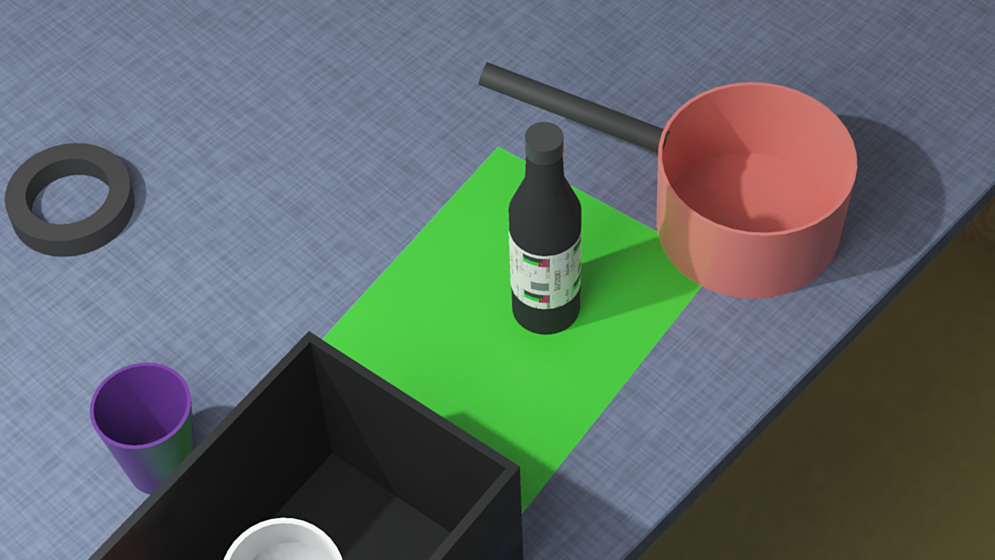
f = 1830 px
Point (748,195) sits 5 ft from the camera.
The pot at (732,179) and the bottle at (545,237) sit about 1 ft from each other.
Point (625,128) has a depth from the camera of 5 ft.
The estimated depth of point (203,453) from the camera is 4 ft.
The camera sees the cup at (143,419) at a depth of 5 ft.
